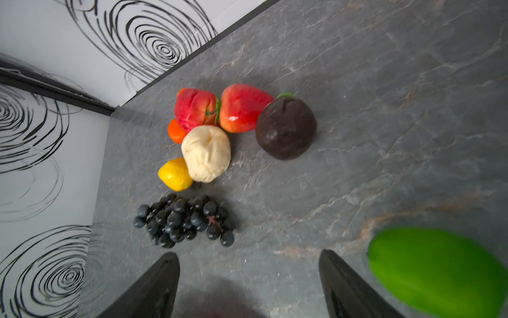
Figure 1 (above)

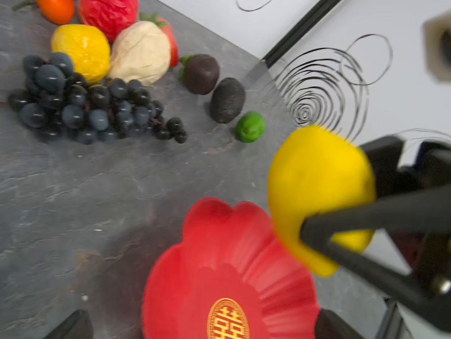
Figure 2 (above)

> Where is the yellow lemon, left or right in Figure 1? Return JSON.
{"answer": "left"}
